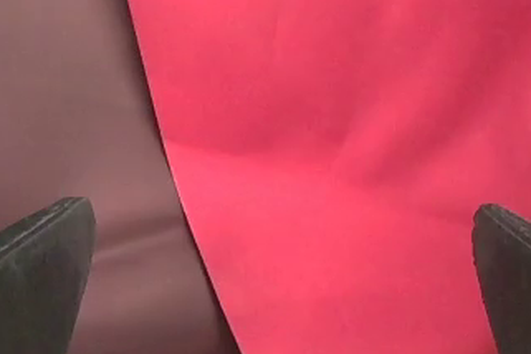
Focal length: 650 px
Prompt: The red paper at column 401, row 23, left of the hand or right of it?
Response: right

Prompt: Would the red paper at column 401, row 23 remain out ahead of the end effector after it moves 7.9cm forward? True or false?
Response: true

